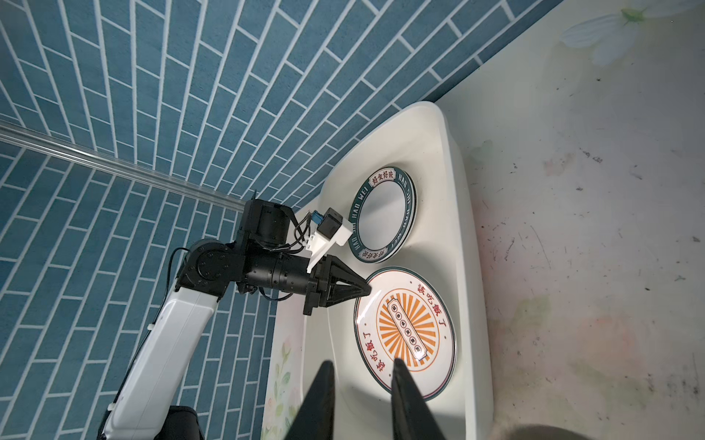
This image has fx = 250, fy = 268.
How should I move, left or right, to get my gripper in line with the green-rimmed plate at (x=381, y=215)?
right
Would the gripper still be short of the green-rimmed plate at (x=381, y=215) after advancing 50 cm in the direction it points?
No
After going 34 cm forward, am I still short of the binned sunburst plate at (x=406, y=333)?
No
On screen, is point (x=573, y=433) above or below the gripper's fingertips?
Below
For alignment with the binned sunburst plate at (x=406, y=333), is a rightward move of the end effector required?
Yes
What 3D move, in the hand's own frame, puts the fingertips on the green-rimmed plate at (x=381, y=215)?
Right 5.2 cm, down 10.9 cm, forward 38.4 cm
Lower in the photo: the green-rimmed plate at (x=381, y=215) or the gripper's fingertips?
The gripper's fingertips
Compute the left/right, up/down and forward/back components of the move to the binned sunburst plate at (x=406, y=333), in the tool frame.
Right 8.0 cm, down 22.4 cm, forward 21.8 cm
